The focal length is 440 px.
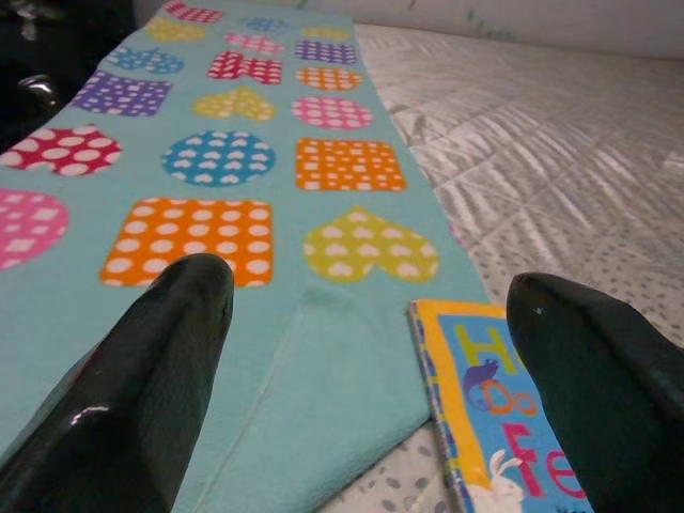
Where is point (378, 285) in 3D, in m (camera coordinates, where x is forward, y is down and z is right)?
(0.365, 0.024, 0.026)

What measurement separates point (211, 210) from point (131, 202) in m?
0.076

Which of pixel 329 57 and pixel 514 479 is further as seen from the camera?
pixel 329 57

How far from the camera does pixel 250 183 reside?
47.9 cm

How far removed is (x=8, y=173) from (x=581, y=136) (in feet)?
2.615

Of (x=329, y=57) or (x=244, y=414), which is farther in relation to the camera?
(x=329, y=57)

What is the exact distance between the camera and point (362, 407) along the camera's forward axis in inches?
10.48

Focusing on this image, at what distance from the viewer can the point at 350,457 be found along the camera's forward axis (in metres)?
0.240

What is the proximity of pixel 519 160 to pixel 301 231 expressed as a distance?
367 millimetres

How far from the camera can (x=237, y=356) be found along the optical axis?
288 mm

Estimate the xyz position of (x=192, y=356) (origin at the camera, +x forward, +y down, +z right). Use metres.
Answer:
(0.075, 0.017, -0.027)

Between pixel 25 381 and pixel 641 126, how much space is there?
3.212ft

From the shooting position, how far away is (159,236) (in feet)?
1.262

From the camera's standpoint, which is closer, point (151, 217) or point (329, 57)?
point (151, 217)

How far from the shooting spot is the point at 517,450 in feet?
0.822

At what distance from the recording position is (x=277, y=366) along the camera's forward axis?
0.286 meters

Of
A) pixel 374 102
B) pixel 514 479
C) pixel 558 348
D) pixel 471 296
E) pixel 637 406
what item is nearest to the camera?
pixel 637 406

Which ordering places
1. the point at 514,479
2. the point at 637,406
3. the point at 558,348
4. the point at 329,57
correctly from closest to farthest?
the point at 637,406, the point at 558,348, the point at 514,479, the point at 329,57

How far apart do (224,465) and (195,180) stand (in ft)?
1.072

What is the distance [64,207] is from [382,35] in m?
0.967

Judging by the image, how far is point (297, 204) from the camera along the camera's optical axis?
456mm

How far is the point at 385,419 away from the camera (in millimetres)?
262

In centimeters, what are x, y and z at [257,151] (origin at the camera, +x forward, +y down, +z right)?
(53.8, -13.2, -11.2)
